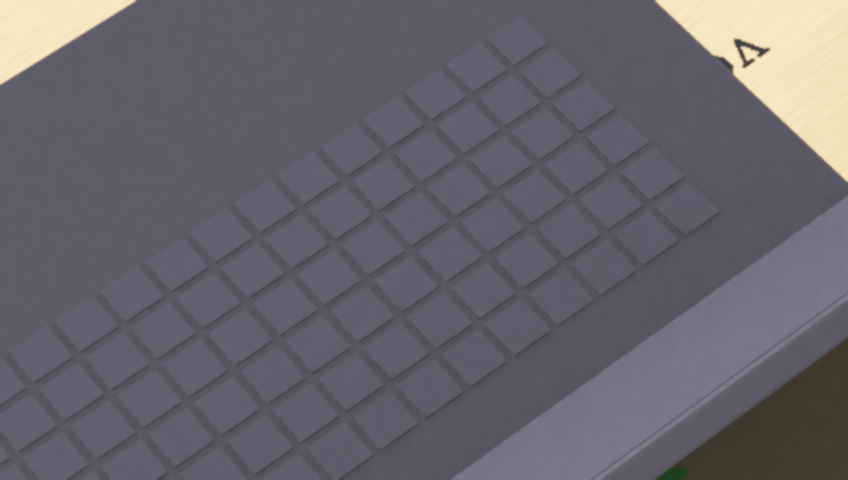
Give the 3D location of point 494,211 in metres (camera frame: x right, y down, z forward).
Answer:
(0.025, -0.010, 0.944)

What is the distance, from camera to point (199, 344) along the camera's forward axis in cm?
92.0

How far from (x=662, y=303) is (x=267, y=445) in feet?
0.47

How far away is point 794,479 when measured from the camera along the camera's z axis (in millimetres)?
897

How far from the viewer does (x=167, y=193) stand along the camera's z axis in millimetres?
955

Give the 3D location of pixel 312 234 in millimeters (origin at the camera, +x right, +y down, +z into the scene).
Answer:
(-39, -2, 942)

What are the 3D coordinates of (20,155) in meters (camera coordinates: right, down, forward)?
(-0.145, -0.030, 0.967)

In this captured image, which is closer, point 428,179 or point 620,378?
point 620,378

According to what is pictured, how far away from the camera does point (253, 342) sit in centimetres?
91.9

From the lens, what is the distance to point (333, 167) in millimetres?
958

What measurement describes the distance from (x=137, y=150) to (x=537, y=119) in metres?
0.14

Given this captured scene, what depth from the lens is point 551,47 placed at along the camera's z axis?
38.67 inches

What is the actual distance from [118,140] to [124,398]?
0.11m

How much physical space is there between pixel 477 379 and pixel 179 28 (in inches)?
7.35

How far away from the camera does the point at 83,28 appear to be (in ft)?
3.32

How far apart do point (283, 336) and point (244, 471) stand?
53 mm

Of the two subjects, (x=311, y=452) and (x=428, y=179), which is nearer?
(x=311, y=452)

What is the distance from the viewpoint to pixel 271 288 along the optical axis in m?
0.93

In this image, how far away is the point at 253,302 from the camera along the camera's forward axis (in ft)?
3.05

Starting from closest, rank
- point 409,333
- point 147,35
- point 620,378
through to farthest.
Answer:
point 620,378 < point 409,333 < point 147,35

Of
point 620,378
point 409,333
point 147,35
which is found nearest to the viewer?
point 620,378

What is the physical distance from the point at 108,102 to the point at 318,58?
78 mm
